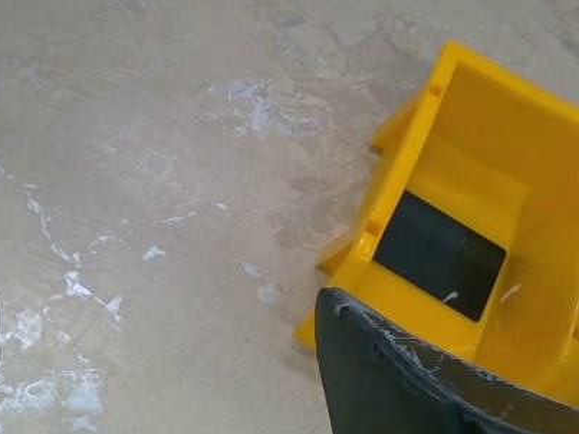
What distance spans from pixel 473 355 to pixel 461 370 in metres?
0.308

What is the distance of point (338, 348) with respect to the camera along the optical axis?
13.1cm

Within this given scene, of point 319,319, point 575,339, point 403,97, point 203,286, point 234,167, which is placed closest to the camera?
point 319,319

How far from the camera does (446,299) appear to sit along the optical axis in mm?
396

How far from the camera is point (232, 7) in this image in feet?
1.375

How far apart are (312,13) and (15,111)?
213 millimetres

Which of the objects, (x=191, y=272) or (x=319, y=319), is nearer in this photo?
(x=319, y=319)

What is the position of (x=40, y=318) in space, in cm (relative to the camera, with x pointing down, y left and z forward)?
(5.7, 13.9, 32.9)

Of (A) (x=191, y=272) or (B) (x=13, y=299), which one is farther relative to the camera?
(A) (x=191, y=272)

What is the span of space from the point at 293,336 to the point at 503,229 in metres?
0.158

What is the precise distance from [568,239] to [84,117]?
287mm

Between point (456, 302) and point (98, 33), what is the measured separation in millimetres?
282

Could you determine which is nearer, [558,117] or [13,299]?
[13,299]

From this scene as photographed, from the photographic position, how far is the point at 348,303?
131mm

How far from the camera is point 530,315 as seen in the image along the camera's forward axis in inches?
14.22

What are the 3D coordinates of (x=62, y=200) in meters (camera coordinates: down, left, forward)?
(-0.010, 0.135, 0.350)

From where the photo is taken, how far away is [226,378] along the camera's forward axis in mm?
349

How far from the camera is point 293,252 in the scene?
38.1cm

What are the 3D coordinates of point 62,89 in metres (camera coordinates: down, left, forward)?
(-0.080, 0.143, 0.369)

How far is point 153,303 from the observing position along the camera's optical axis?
0.349m

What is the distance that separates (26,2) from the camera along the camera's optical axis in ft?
1.244

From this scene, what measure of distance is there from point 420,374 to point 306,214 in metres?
0.296

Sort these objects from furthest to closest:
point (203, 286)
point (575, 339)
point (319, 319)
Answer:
point (203, 286) > point (575, 339) > point (319, 319)
